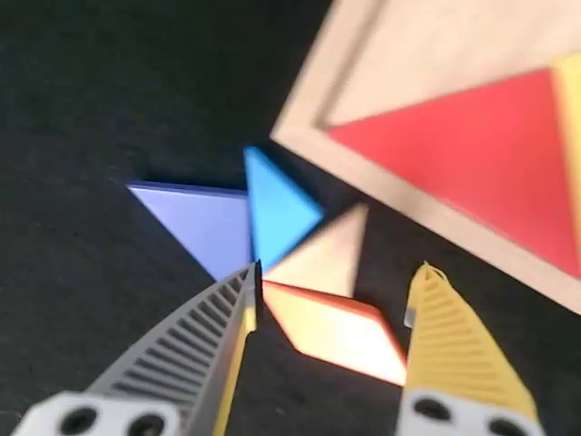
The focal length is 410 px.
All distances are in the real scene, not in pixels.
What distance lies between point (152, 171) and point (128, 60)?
39mm

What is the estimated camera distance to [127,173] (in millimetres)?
155

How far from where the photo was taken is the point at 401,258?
0.476 ft

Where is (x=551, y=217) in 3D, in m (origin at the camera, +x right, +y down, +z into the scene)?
(0.086, 0.001, 0.132)

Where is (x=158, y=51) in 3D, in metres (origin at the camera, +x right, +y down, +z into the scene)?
(-0.041, -0.054, 0.139)

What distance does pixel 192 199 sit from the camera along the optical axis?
0.147m

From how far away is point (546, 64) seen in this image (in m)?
0.120

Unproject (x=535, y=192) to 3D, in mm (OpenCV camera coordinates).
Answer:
(80, -7, 131)

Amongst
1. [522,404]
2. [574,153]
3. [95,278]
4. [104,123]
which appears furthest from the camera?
[95,278]

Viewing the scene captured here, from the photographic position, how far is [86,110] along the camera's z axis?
150mm

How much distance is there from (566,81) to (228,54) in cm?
10.2

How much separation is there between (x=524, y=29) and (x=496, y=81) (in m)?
0.015

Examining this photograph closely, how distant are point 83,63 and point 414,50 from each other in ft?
0.363

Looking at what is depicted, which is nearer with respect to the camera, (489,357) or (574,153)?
(489,357)

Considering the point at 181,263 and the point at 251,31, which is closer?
the point at 251,31

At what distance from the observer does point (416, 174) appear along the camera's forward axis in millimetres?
135

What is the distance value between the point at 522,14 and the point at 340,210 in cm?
7.8

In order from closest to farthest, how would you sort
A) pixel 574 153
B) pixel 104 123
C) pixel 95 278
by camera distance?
pixel 574 153 < pixel 104 123 < pixel 95 278

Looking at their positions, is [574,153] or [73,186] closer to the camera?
[574,153]

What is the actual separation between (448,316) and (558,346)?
7.5 centimetres

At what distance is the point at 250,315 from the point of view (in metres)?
0.115

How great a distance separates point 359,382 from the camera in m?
0.164

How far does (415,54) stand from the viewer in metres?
0.125
